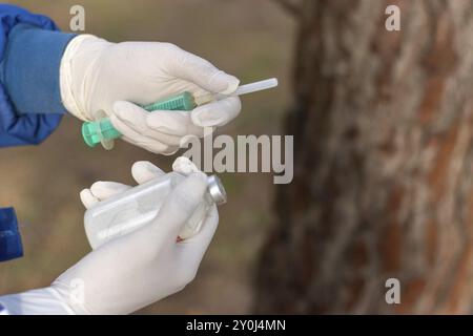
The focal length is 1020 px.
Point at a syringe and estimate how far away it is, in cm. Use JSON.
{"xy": [168, 103], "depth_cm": 77.7}
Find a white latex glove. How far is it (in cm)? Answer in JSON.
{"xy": [144, 85], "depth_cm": 79.4}
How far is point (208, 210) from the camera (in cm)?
74.0
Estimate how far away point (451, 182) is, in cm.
95.9
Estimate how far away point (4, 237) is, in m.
0.804
